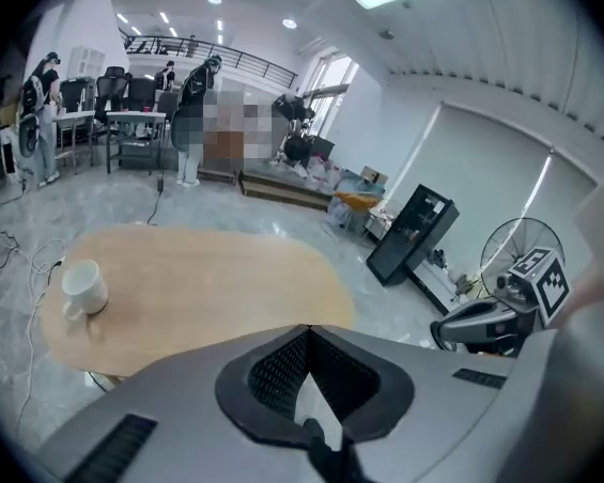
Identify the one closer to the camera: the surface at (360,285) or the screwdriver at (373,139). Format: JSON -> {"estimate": null}
